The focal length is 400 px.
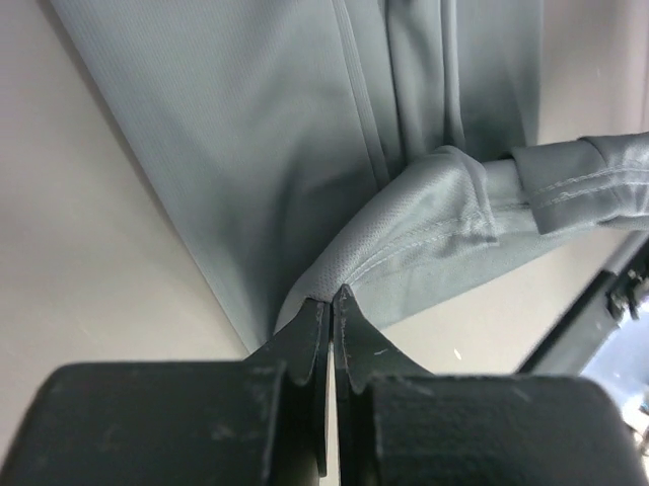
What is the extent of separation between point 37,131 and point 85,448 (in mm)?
131

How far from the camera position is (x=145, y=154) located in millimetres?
145

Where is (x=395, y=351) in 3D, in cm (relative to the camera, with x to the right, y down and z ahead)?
(1.4, 2.3, 8.5)

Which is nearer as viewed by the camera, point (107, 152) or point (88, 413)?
point (88, 413)

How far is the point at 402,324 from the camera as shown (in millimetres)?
273

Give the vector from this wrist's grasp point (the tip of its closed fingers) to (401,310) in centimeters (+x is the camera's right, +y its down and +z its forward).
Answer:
(3.7, 1.7, 6.3)

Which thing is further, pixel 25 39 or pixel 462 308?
pixel 462 308

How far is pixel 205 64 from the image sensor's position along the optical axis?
144 millimetres

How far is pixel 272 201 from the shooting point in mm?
181

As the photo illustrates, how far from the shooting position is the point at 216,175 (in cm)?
16.2

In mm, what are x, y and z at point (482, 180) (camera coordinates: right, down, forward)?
(67, -27, 172)

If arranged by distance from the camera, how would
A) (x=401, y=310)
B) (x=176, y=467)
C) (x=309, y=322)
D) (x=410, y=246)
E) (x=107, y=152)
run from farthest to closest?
(x=401, y=310) → (x=410, y=246) → (x=107, y=152) → (x=309, y=322) → (x=176, y=467)

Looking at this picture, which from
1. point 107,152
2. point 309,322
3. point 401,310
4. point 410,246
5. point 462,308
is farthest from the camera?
point 462,308

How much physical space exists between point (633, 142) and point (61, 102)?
231 millimetres

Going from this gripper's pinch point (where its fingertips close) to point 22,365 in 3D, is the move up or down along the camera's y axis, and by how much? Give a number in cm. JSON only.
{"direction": "down", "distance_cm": 2.7}

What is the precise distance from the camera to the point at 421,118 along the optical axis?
21.0 cm

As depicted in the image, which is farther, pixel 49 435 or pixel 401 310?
pixel 401 310

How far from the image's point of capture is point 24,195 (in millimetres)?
129

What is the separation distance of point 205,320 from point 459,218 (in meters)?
0.12

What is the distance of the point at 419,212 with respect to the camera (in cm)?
16.5

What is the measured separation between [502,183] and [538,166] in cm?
2.0

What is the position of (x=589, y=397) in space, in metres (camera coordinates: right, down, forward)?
(0.021, 0.013, 0.032)

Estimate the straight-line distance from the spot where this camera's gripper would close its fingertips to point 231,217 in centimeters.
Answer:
5.8

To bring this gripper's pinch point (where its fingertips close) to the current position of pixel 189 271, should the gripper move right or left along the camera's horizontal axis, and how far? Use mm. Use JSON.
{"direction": "left", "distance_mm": 62}

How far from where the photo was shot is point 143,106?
139mm

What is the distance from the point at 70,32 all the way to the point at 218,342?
13.8 cm

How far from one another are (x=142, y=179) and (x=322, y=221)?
8.6cm
